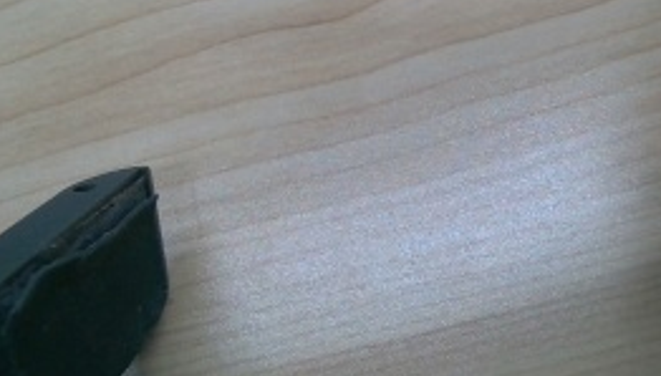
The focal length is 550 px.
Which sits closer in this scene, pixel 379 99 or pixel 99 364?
pixel 99 364

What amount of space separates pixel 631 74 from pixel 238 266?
9.2cm

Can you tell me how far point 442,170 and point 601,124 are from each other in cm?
3.5

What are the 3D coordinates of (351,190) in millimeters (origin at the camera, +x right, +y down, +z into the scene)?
(5, 1, 107)

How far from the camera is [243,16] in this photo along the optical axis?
0.126 metres

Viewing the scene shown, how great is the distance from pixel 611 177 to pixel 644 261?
0.058 ft

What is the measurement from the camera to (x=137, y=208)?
84 millimetres

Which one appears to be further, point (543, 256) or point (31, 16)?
point (31, 16)

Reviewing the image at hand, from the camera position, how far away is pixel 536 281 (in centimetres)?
9.7

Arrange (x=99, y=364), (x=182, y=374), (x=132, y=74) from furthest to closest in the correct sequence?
(x=132, y=74), (x=182, y=374), (x=99, y=364)

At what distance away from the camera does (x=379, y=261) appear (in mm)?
101

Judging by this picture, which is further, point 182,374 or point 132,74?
point 132,74

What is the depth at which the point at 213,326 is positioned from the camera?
3.89 inches

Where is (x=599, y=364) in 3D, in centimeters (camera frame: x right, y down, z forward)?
(4.7, 3.1, 9.0)

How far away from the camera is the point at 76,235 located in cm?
7.2

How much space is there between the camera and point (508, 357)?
3.63 inches

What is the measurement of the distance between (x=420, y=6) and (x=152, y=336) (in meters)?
0.088

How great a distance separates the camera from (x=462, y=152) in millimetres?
109

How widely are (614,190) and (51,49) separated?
12.2cm

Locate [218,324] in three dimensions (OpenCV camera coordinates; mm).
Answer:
(-19, 24, 99)

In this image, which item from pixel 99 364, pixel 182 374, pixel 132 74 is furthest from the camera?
pixel 132 74

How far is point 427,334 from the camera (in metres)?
0.095

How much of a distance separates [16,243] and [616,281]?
9.4cm
